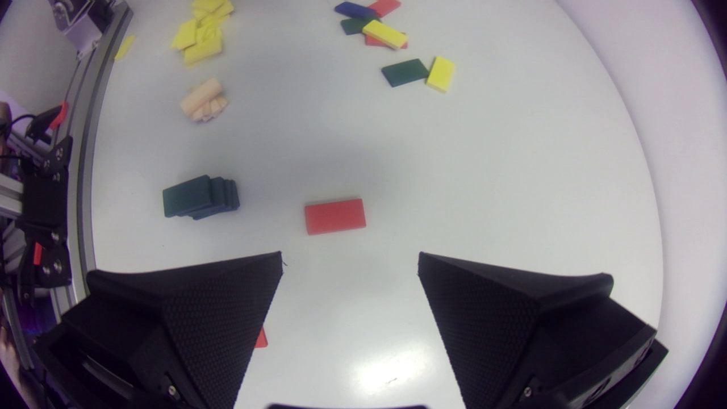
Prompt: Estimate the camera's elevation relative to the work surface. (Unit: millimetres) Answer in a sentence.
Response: The camera is 190 millimetres above the work surface.

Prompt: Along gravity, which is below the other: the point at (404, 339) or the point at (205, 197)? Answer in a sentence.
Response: Of the point at (404, 339) and the point at (205, 197), the point at (404, 339) is lower.

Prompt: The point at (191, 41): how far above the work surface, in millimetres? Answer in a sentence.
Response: The point at (191, 41) is 25 millimetres above the work surface.

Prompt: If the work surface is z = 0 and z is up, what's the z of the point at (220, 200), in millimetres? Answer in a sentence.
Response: The point at (220, 200) is 24 millimetres above the work surface.

